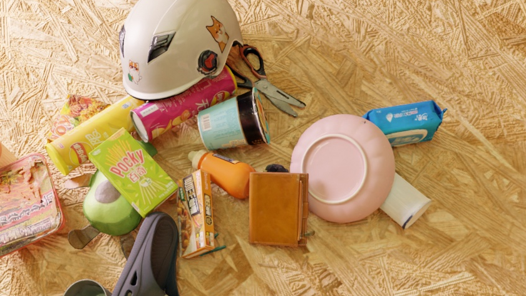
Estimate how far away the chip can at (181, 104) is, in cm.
113.0
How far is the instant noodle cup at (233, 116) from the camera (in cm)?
110.4
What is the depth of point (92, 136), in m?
1.11
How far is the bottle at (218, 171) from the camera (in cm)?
109.6
